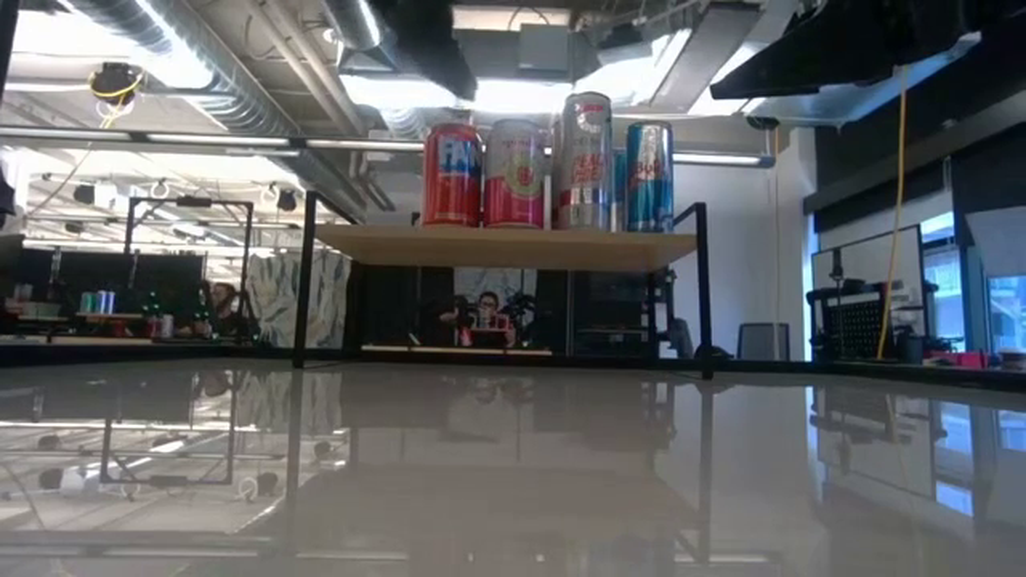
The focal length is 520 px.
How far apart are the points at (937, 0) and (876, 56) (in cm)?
3.3
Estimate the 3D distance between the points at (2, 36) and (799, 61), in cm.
58.2
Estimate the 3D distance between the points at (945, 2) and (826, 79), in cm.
5.9
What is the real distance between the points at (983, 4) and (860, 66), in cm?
8.2
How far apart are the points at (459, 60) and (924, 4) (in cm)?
39.7
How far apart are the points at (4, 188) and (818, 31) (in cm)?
59.3
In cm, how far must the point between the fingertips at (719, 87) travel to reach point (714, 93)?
3.5
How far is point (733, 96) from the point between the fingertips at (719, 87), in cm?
3.8
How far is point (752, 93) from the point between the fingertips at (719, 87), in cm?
4.5
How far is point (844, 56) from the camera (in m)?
0.288
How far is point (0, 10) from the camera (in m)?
0.405
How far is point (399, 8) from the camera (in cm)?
48.1
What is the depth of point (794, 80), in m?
0.302
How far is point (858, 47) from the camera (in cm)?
27.9
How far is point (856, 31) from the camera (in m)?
0.275
